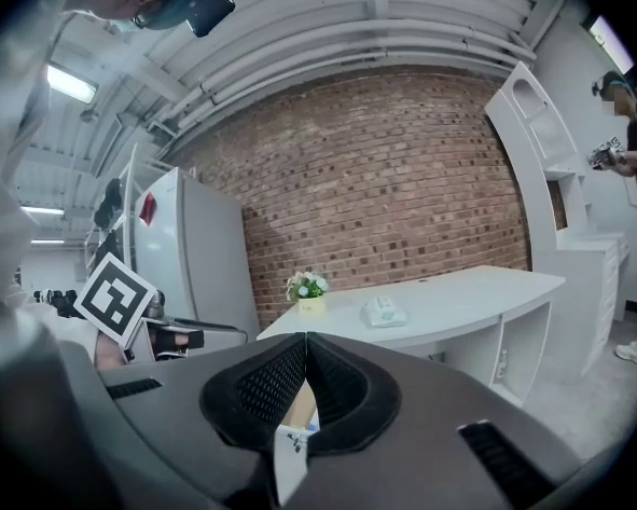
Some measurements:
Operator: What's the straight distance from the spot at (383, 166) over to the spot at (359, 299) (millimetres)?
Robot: 837 millimetres
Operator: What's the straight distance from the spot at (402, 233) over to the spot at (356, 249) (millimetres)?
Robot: 308 millimetres
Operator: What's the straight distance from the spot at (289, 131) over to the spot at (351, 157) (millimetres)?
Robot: 539 millimetres
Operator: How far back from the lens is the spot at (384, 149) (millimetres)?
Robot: 934 millimetres
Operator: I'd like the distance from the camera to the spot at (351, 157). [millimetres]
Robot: 977 millimetres
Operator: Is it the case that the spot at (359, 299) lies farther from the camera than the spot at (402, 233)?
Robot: No
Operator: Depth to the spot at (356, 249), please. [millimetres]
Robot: 1004 millimetres
